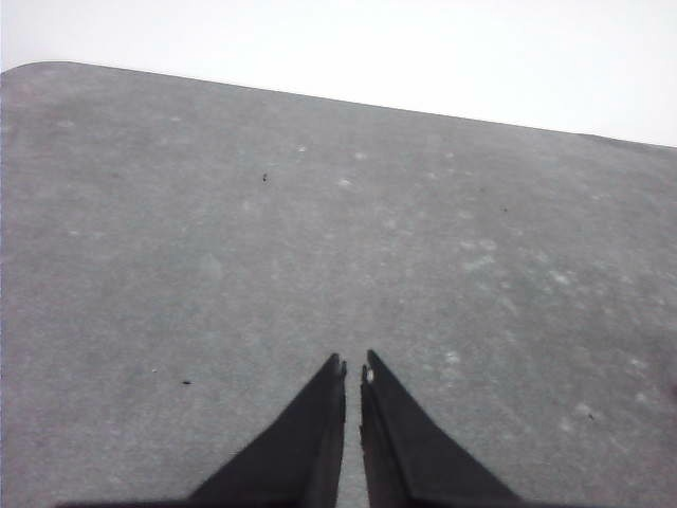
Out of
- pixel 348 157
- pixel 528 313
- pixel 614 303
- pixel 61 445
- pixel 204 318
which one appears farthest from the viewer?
pixel 348 157

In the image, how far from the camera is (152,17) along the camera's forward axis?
2.086 feet

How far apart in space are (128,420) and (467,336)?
7.92 inches

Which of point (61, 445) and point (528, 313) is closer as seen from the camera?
point (61, 445)

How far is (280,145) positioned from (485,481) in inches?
19.51

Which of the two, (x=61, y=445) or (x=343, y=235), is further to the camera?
(x=343, y=235)

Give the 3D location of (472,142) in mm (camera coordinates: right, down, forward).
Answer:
(159, -147, 638)

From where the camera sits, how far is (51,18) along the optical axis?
633mm

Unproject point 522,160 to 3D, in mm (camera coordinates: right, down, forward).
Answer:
(213, -117, 606)

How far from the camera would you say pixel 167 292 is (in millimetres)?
304

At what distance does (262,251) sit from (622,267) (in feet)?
1.01

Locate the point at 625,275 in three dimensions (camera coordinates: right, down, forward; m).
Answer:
(0.231, 0.019, 0.409)

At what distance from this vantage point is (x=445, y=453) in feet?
0.26

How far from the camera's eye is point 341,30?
64.9cm

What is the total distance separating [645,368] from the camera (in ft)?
1.03

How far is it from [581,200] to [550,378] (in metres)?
0.30

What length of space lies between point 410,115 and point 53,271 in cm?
52.1

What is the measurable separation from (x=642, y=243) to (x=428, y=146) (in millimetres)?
261

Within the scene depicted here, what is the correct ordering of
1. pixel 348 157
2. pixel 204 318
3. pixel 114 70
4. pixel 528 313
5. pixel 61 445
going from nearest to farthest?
pixel 61 445 < pixel 204 318 < pixel 528 313 < pixel 348 157 < pixel 114 70

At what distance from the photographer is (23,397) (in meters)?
0.23

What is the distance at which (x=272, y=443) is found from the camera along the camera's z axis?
8.2 centimetres

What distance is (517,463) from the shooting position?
9.47 inches

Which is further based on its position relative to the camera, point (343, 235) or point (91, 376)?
point (343, 235)
